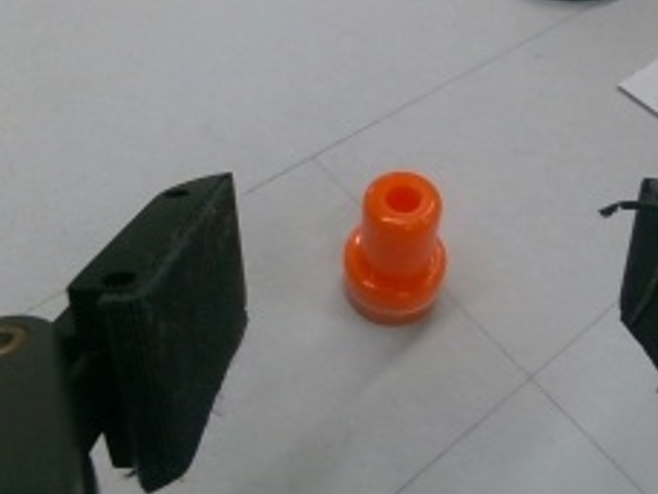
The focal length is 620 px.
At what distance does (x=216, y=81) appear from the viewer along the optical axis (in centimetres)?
20.4

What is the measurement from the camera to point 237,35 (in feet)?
0.713

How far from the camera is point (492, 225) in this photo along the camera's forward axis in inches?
6.75

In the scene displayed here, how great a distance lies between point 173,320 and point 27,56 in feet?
0.534

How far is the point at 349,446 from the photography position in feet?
0.445

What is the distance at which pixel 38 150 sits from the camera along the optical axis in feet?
0.610

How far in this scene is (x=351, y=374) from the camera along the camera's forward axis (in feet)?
0.478

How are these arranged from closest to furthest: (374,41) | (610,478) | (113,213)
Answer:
(610,478)
(113,213)
(374,41)

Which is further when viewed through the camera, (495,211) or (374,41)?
(374,41)

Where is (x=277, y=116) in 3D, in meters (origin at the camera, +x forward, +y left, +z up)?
(0.195, 0.015, 0.040)

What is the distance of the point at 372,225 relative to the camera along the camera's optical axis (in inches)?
5.40

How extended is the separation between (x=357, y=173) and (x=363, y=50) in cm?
5.6

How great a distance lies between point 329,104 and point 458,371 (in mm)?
96

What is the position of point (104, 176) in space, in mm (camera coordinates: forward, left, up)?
(181, 62, 19)

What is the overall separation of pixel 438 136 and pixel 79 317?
0.450 feet

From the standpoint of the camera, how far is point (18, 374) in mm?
70

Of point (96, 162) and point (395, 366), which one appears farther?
point (96, 162)

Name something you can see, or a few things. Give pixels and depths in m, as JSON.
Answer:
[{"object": "small orange peg", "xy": [395, 248], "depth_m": 0.137}]
